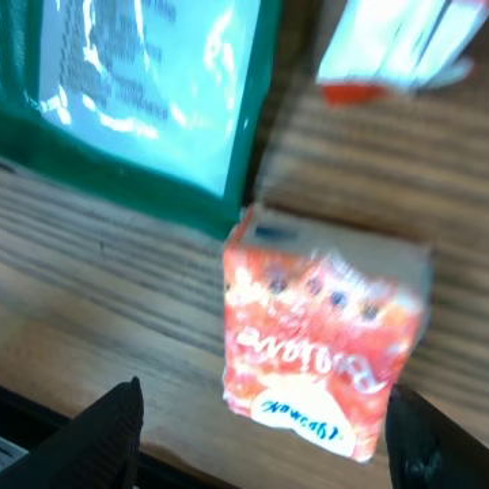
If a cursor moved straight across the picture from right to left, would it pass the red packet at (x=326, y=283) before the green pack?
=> Yes.
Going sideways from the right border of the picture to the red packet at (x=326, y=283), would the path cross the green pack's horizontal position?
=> No.
